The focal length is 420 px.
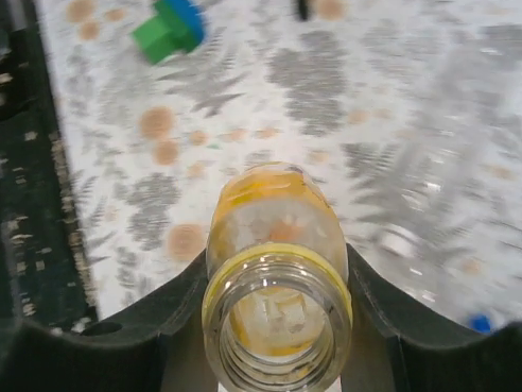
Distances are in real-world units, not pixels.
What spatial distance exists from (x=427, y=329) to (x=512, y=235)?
1.163 ft

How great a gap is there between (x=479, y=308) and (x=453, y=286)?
2.8 cm

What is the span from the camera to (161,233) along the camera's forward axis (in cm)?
44.5

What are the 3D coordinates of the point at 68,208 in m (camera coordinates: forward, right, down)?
(0.493, -0.221, 0.013)

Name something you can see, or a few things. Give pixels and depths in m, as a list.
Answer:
- green-and-blue block (168, 23): 0.480 m

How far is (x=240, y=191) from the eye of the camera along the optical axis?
0.148 metres

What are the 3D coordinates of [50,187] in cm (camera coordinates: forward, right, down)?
(50.2, -24.6, -1.0)

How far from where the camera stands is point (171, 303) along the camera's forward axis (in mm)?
91

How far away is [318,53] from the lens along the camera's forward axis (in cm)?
46.2

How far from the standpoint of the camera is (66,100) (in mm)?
525

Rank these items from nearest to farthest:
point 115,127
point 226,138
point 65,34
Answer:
point 226,138 → point 115,127 → point 65,34

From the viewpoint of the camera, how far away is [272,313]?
10.7 cm

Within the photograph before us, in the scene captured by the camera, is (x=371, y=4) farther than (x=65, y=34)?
No

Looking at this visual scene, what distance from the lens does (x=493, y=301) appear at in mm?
353

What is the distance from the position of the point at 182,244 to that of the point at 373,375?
37.9 cm

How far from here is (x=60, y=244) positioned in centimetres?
47.7

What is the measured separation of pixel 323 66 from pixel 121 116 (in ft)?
0.794

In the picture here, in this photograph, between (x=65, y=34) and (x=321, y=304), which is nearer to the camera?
(x=321, y=304)
